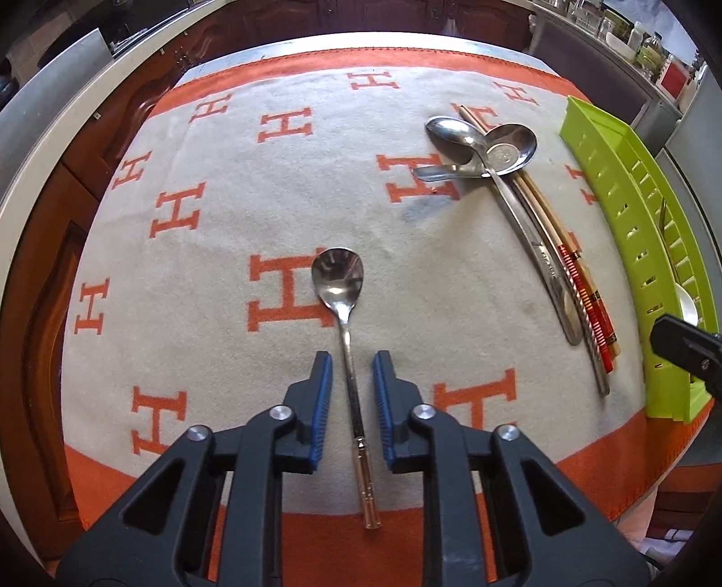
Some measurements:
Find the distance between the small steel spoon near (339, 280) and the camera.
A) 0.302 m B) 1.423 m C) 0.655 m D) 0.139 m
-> D)
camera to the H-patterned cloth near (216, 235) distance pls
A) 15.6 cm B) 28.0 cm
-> A)
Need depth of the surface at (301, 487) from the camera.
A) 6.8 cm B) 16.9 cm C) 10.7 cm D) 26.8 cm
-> C)
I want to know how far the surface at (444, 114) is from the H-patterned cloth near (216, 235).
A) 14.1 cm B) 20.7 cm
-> B)
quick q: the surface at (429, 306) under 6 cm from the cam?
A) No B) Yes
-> A)
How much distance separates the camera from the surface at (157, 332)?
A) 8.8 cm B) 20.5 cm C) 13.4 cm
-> C)
